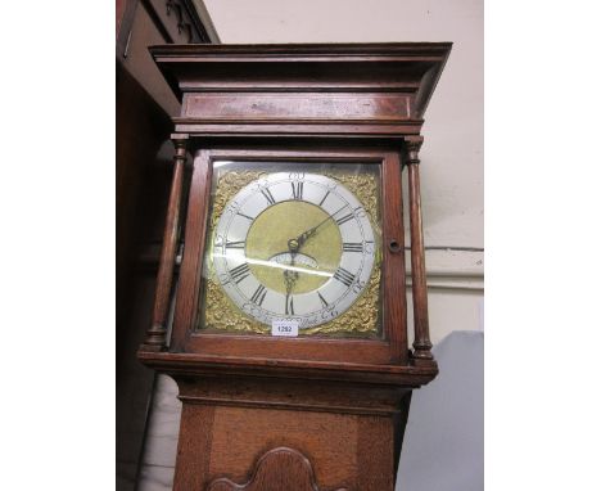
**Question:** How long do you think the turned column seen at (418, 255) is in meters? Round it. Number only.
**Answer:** 0.35

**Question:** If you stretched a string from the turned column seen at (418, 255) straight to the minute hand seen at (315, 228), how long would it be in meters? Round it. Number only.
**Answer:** 0.17

